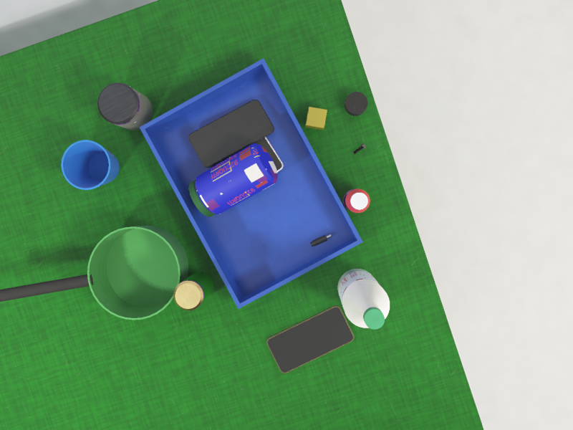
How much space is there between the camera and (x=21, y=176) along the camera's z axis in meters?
1.213

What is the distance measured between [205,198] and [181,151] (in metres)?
0.137

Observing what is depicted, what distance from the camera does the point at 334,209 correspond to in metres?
1.193

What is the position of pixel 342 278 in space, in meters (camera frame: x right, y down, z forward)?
(0.106, 0.121, 1.177)

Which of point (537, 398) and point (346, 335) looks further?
point (537, 398)

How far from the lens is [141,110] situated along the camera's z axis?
1119 millimetres

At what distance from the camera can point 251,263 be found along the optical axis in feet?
3.942

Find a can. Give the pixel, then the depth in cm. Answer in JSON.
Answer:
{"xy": [193, 291], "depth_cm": 107.5}

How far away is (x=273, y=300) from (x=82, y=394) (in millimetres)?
426

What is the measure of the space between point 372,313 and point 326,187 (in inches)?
14.04

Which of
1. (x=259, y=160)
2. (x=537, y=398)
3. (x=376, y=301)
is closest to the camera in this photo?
(x=376, y=301)

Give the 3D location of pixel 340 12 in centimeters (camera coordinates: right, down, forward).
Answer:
(10.4, -39.0, 118.3)

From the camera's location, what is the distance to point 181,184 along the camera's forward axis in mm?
1191

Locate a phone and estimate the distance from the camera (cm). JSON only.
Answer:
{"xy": [230, 133], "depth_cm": 116.8}

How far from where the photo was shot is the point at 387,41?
6.699 ft

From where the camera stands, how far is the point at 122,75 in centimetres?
120.0

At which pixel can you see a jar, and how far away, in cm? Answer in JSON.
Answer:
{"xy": [233, 180], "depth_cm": 109.8}

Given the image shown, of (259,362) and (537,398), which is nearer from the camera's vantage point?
(259,362)

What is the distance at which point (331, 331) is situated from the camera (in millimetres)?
1196

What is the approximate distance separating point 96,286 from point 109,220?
140 millimetres

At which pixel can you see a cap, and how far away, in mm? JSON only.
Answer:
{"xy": [356, 103], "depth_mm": 1160}
